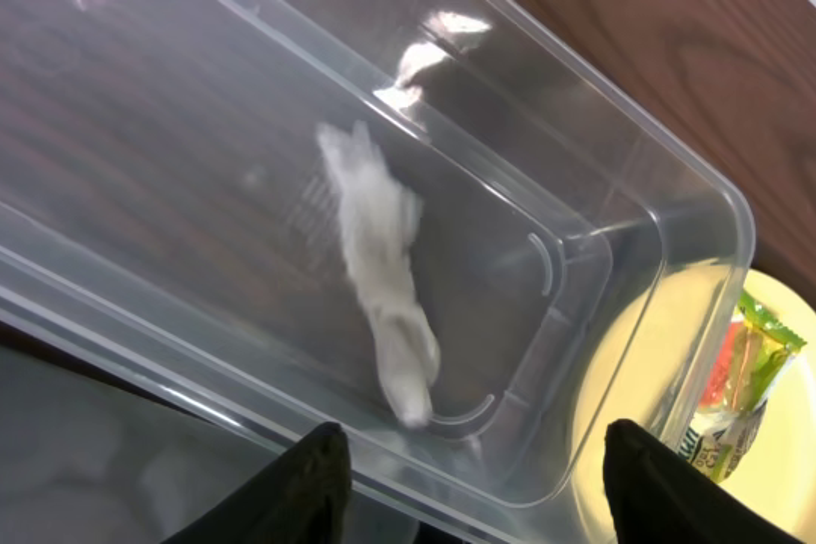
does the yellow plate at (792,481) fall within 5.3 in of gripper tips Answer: No
